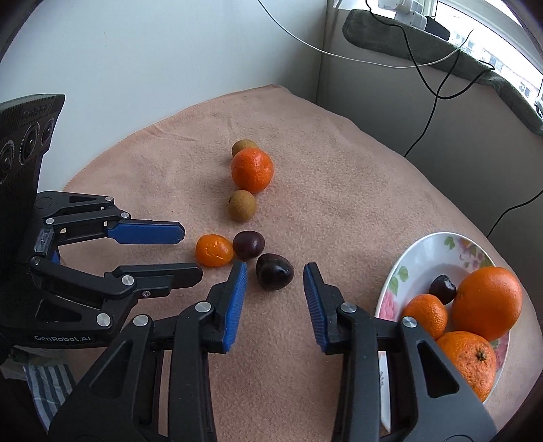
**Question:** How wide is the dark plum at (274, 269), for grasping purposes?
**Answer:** 2.5 centimeters

